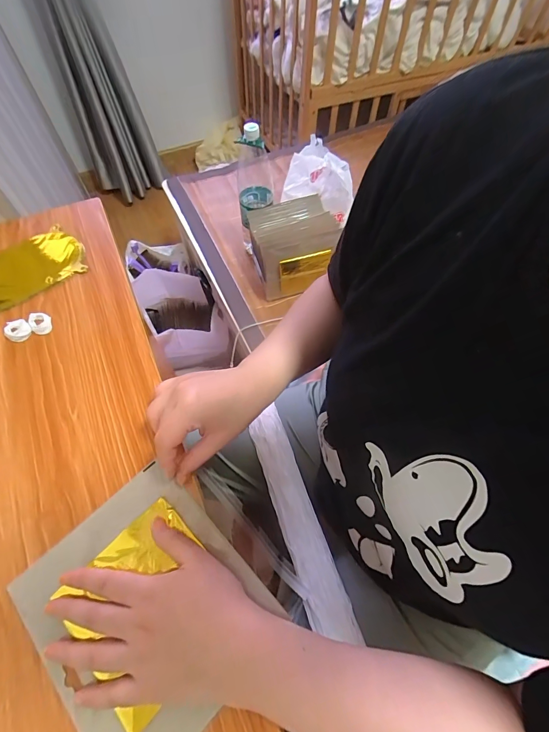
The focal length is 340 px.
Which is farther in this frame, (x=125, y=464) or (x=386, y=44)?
(x=386, y=44)

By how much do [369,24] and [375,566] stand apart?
1.476m

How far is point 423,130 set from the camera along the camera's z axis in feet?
0.753

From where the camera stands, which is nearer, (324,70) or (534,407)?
(534,407)

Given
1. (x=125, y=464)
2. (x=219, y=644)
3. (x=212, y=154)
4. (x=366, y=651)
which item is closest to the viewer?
(x=219, y=644)

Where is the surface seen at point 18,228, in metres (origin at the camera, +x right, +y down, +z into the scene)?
(-0.396, -0.213, 0.534)

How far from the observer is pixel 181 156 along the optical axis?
6.100 feet

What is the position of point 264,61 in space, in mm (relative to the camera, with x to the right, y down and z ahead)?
(-36, -1151, 1301)

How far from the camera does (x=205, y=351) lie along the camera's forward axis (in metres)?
1.145

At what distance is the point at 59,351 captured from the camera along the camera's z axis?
43.5cm

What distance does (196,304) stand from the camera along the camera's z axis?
4.106 ft

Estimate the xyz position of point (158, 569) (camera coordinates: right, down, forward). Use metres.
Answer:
(-0.102, 0.180, 0.306)

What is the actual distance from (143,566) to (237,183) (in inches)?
44.72

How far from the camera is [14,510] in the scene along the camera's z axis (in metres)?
0.336

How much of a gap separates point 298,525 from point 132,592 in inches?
11.13

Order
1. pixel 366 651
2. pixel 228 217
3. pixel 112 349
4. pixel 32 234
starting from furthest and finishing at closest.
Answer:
pixel 228 217
pixel 32 234
pixel 112 349
pixel 366 651

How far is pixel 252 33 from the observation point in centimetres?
130.6

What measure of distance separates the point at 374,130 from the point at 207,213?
71.1 cm

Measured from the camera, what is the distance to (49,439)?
37.0 centimetres

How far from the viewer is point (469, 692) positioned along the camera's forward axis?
9.90 inches

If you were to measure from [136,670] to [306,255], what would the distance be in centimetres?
75.8

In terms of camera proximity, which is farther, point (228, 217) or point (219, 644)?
point (228, 217)

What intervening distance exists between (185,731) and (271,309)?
0.776 metres
